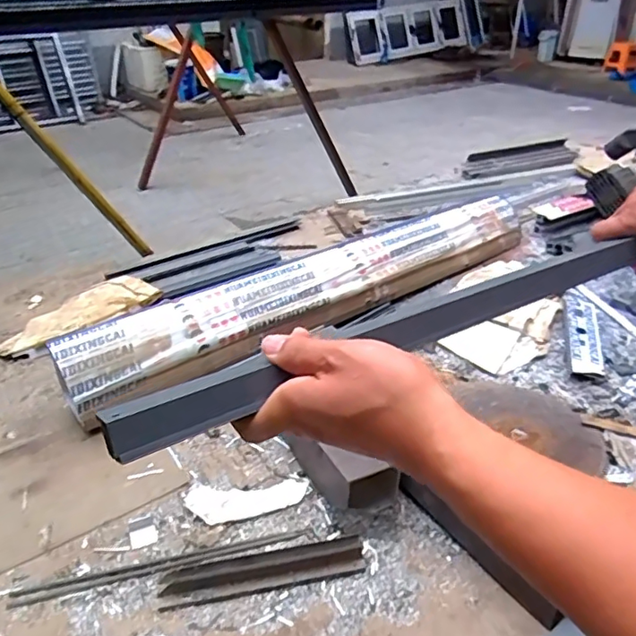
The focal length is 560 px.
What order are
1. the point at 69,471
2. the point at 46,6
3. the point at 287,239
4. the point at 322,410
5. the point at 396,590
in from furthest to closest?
the point at 46,6, the point at 287,239, the point at 69,471, the point at 396,590, the point at 322,410

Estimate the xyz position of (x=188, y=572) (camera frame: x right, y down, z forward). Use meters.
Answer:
(-0.146, 0.288, 0.629)

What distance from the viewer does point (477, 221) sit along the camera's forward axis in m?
1.240

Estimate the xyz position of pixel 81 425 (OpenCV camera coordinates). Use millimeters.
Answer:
(-342, 155, 809)

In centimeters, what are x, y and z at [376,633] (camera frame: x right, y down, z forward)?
(6.1, 33.0, 58.2)

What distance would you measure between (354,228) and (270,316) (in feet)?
1.765

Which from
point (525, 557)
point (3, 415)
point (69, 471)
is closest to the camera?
point (525, 557)

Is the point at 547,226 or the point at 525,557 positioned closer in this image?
the point at 525,557

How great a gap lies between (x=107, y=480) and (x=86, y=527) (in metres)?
0.068

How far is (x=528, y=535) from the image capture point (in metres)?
0.278

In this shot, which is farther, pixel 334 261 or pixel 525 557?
pixel 334 261

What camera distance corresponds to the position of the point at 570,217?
138.8 centimetres

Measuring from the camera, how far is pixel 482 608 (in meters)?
0.602

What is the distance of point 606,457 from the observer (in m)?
0.787

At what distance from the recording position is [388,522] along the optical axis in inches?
27.00

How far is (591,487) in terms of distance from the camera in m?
0.285

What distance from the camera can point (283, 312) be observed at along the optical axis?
3.138 ft

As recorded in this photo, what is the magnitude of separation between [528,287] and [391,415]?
10.15 inches

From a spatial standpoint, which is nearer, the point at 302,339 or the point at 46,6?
the point at 302,339

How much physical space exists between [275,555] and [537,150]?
1.578 m

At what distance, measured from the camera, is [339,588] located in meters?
0.630

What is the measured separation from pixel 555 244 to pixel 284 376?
111.9 centimetres

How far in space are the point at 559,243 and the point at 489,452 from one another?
44.35 inches
